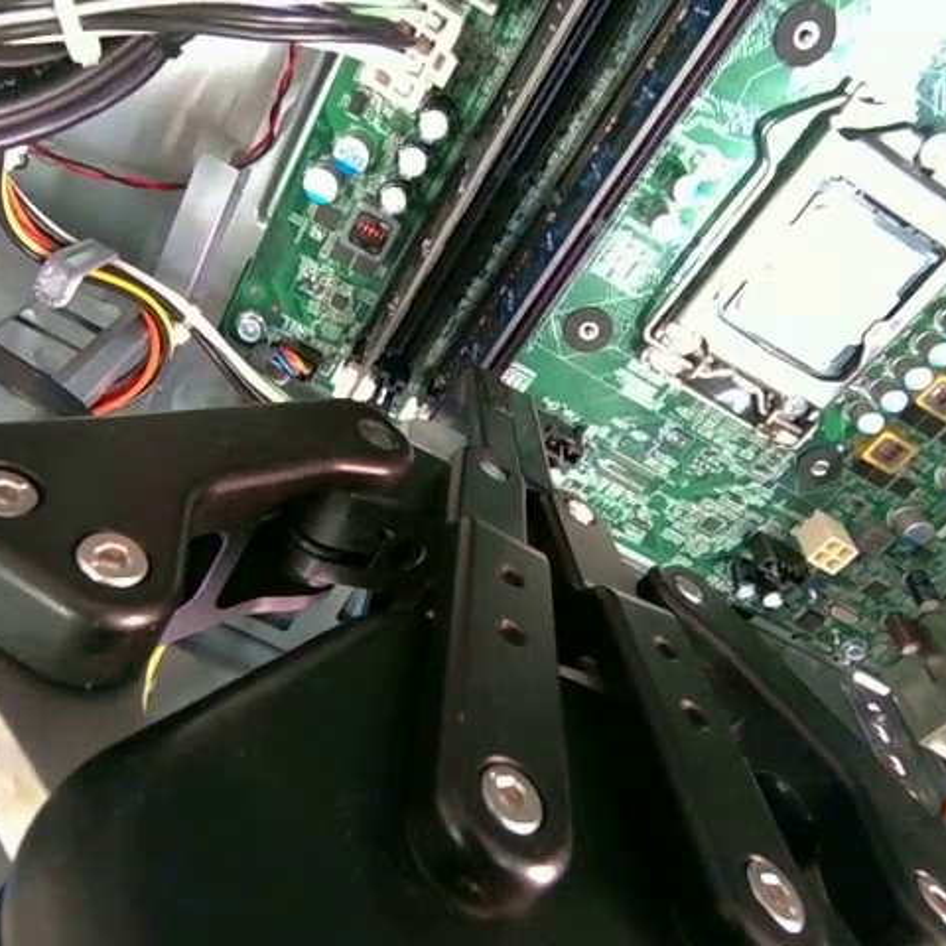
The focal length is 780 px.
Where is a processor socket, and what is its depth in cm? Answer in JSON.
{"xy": [848, 227], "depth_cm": 17.0}
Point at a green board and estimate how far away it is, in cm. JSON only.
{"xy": [686, 481], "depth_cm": 21.5}
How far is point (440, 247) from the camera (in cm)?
16.8
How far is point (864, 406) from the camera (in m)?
0.194
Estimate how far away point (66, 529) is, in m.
0.074
